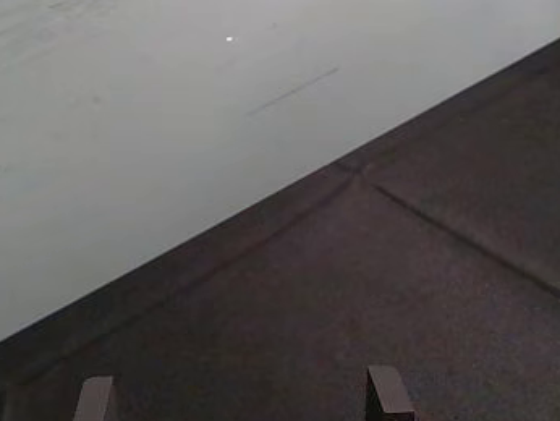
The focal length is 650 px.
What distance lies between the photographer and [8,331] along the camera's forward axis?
2.263 feet

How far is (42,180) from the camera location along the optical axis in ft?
2.115

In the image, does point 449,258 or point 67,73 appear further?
point 67,73

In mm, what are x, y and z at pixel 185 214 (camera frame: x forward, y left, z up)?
(719, 107, -4)

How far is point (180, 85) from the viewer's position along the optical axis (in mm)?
660

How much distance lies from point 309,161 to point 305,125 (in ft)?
0.142

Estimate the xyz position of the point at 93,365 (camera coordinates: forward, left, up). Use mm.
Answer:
(453, 132, -109)

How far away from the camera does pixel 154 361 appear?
43.0 centimetres

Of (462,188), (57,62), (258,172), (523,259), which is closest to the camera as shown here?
(523,259)

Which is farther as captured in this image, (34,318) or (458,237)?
(34,318)

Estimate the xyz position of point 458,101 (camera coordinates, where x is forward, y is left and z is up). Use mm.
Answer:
(586, -159, 99)

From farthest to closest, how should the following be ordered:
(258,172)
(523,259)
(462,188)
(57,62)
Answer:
(258,172) → (57,62) → (462,188) → (523,259)

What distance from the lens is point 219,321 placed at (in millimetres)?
442

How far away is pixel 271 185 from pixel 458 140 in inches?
10.28

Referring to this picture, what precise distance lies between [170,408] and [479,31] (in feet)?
1.967

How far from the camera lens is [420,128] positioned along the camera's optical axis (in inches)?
22.39

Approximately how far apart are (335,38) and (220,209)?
9.08 inches

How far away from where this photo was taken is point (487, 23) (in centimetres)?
78.2

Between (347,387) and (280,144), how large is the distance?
0.413 m

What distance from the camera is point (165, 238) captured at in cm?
71.9

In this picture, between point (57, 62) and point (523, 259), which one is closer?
point (523, 259)

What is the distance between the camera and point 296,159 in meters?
0.745

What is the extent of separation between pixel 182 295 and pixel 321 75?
33.8cm
